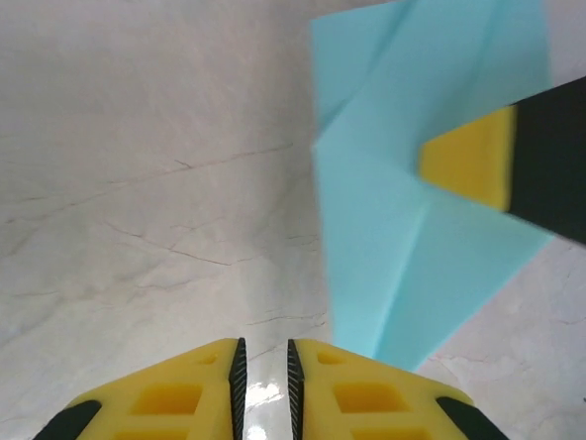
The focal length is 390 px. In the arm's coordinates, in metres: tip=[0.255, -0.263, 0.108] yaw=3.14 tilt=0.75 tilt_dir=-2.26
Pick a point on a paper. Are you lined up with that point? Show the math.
Paper: at (406, 70)
Where the gripper would land, going straight down: (157, 308)
Offset right in the picture ≈ 0.083 m
Offset up in the picture ≈ 0.101 m
Picture right, in the arm's axes = (cos(yaw), sin(yaw)) = (cos(3.14), sin(3.14)) = (-1.000, 0.002)
Picture up, in the arm's axes = (-sin(yaw), cos(yaw)) = (-0.002, -1.000)
Move = offset right × picture right + offset up × picture up = 0.083 × (-1.000, 0.002) + 0.101 × (-0.002, -1.000) = (-0.083, -0.101) m
Target = tip + move = (0.255, -0.263) + (-0.083, -0.101) = (0.172, -0.364) m
Length of the move = √((-0.083)² + (-0.101)²) = 0.131 m
Lined up (within 0.02 m)? 0.131 ≥ 0.02, so no
